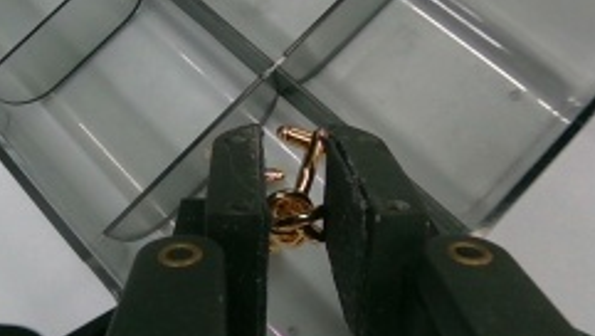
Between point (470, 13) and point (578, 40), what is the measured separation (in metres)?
0.03

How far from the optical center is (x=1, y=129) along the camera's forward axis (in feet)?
0.53

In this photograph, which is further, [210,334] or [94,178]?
[94,178]

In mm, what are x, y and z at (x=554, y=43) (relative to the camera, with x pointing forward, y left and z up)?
(156, -73, 36)

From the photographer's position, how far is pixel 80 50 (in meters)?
0.16

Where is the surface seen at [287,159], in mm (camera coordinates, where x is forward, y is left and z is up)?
(152, 3, 2)

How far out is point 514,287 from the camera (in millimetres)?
65

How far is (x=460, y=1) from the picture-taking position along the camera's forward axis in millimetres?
161

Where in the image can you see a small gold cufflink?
(297, 193)

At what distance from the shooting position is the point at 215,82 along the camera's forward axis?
0.16m

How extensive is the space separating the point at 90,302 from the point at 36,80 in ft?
0.23

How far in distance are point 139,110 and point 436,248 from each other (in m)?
0.12

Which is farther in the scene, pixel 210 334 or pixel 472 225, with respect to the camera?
pixel 472 225

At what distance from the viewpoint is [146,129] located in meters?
0.16

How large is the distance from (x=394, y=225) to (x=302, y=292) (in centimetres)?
7.6

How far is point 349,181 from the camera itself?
0.272 feet

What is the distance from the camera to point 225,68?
6.40 inches

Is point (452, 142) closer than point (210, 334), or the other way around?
point (210, 334)

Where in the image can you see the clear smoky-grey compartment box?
(482,55)
